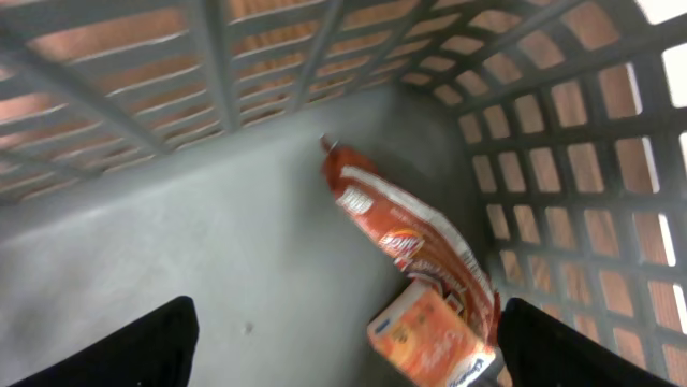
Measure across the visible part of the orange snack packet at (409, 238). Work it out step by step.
True size: about 4.3 cm
Opposite edges: (391, 256), (437, 211)
Size in pixels = sqrt((437 - 391)^2 + (256 - 211)^2) = 64 px
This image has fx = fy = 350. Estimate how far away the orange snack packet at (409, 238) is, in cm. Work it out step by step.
Depth = focal length * true size / size in pixels = 350 * 4.3 / 64 = 23.5 cm
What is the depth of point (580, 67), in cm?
15.2
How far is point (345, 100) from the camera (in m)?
0.223
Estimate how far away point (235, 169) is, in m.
0.206
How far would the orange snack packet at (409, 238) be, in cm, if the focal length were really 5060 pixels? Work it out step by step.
Depth = focal length * true size / size in pixels = 5060 * 4.3 / 64 = 340.0 cm
